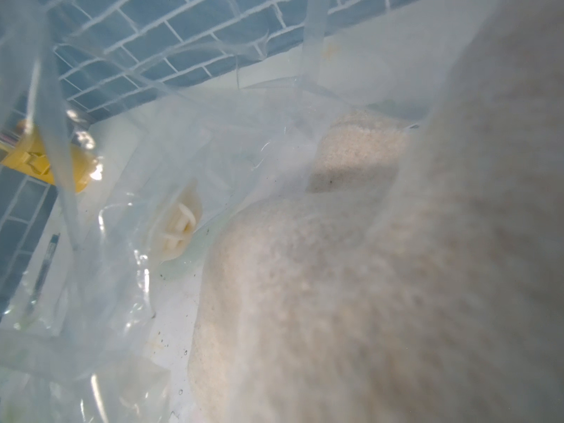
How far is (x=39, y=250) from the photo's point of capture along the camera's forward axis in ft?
1.89

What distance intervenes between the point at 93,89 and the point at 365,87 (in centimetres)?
63.4

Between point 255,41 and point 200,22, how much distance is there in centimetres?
9.1

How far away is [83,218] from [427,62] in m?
0.66

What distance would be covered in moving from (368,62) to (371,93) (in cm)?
5.3

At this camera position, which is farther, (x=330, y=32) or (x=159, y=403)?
(x=330, y=32)

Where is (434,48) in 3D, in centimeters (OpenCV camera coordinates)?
(17.8, -17.6, 26.7)

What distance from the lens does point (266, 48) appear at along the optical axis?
431 millimetres

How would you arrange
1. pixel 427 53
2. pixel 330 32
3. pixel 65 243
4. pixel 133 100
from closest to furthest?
1. pixel 427 53
2. pixel 330 32
3. pixel 65 243
4. pixel 133 100

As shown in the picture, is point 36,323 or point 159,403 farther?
point 36,323

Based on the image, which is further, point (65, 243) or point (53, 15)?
point (65, 243)

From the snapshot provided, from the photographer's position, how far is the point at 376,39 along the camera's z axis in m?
0.32

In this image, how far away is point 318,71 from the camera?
0.35m

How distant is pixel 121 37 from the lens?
46.7cm

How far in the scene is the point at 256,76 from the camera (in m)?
0.42

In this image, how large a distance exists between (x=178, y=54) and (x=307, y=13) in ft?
0.83

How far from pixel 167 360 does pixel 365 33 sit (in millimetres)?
479

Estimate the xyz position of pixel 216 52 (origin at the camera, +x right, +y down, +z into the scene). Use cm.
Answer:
(-11.8, -27.1, 45.6)

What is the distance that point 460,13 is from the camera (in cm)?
26.9

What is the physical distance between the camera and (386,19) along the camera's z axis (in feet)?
1.06

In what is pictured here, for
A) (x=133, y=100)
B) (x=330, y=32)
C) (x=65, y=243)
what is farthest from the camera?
(x=133, y=100)

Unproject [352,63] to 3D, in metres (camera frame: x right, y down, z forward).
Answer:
(0.097, -0.187, 0.321)

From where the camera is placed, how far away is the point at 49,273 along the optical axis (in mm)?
517
